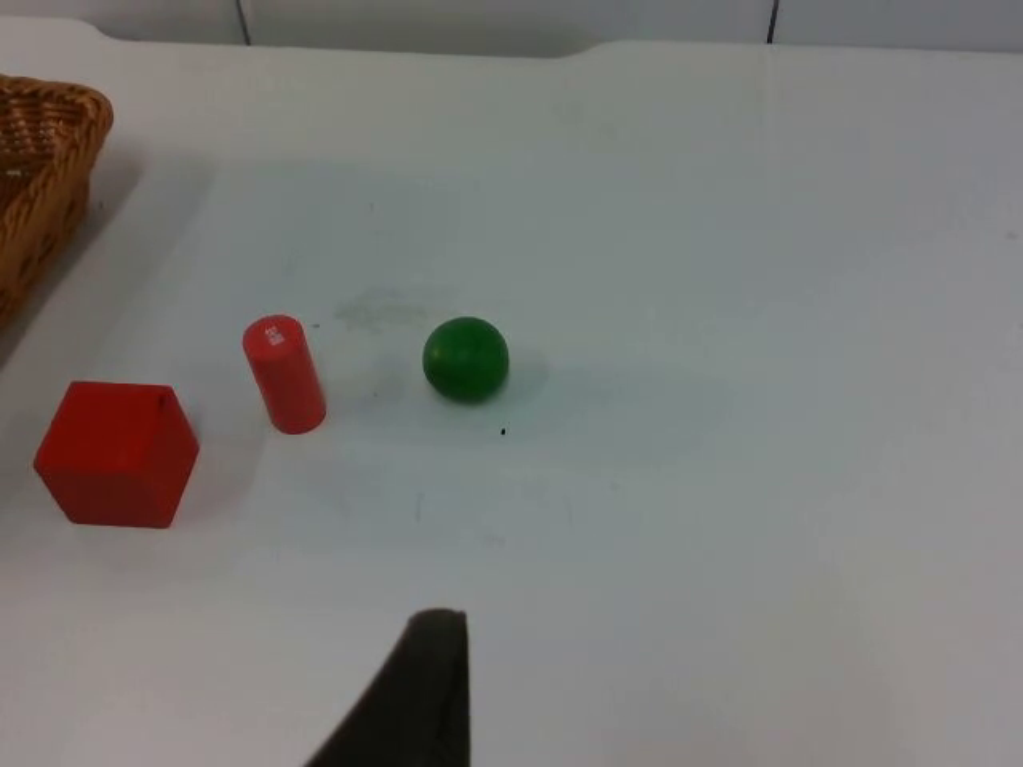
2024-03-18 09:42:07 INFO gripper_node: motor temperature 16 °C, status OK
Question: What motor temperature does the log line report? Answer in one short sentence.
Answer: The log line reports a motor temperature of 16 °C.

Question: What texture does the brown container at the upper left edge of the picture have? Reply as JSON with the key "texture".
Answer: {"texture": "woven"}

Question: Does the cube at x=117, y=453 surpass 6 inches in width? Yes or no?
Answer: No

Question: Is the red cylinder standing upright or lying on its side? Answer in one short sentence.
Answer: The red cylinder is standing upright.

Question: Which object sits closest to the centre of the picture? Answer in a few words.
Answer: A green ball

